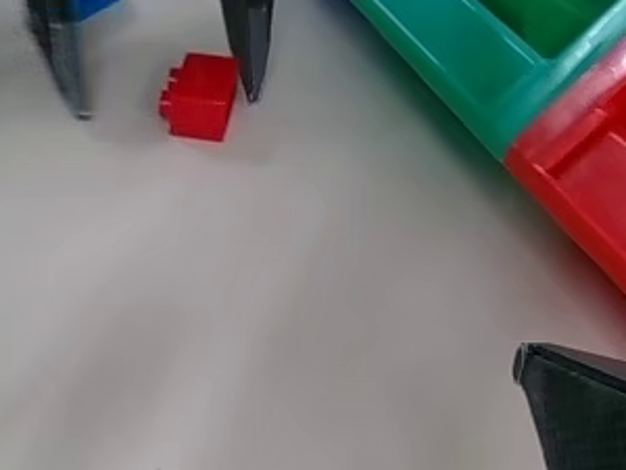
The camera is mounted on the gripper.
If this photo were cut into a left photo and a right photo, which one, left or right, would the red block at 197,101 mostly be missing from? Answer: right
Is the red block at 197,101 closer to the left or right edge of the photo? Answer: left
